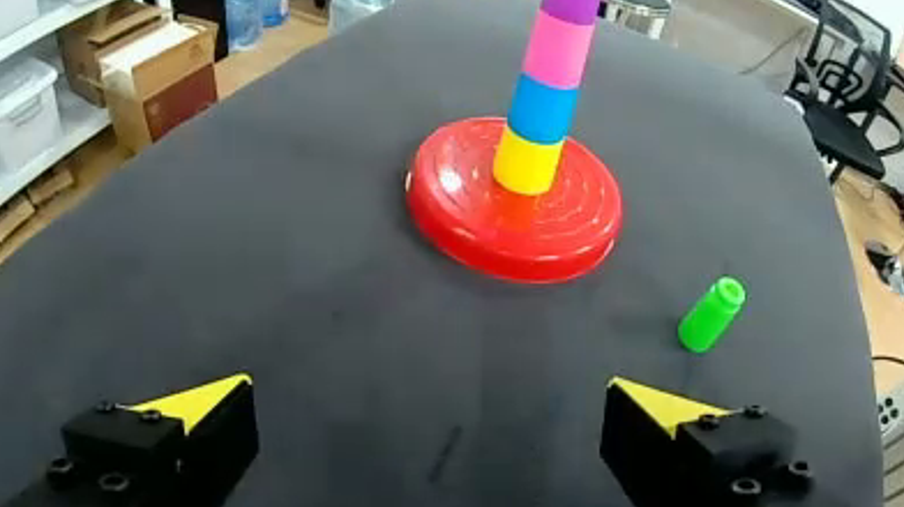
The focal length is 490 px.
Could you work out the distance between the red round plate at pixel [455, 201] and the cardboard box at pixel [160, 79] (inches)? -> 55.0
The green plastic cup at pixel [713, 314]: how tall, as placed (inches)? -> 2.1
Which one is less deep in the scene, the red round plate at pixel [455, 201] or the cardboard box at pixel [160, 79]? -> red round plate
